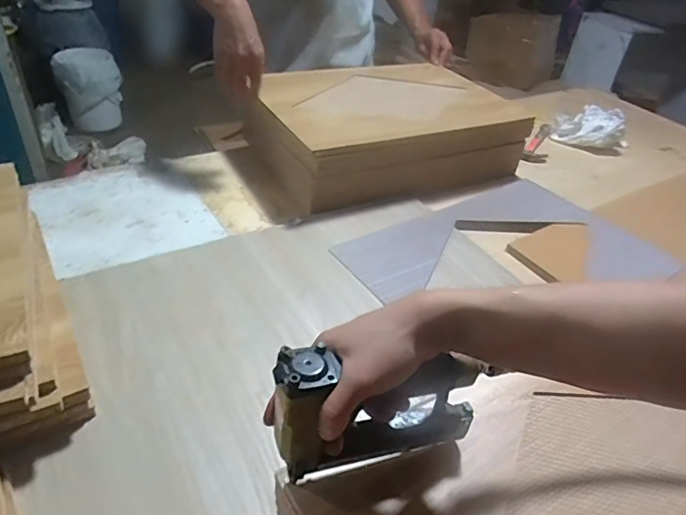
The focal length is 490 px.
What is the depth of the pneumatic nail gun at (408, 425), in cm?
42.1
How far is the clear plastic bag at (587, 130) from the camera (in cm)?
150.8
